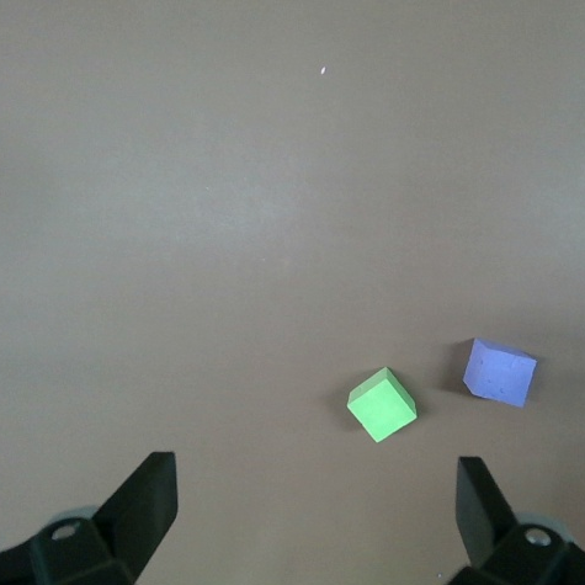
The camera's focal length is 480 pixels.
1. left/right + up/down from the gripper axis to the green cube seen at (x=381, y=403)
Right 5.0cm and down 9.5cm
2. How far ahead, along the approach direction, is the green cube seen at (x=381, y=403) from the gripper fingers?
39.8cm
